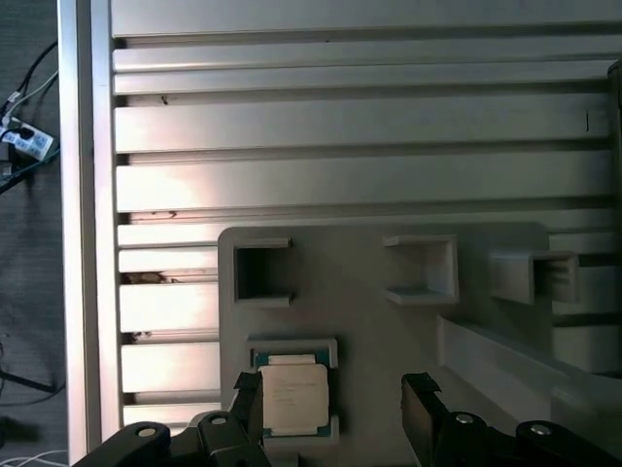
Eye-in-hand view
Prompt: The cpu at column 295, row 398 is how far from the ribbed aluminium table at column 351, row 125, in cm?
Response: That's roughly 17.8 centimeters.

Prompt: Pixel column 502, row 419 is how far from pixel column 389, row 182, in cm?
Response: That's roughly 17.2 centimeters.

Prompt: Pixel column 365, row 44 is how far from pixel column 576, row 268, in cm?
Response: That's roughly 19.1 centimeters.

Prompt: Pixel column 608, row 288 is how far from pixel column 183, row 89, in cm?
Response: That's roughly 31.8 centimeters.

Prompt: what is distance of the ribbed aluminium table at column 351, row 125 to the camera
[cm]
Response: 25.8 centimeters, roughly.

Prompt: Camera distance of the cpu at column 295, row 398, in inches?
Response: Looks like 9.1 inches.

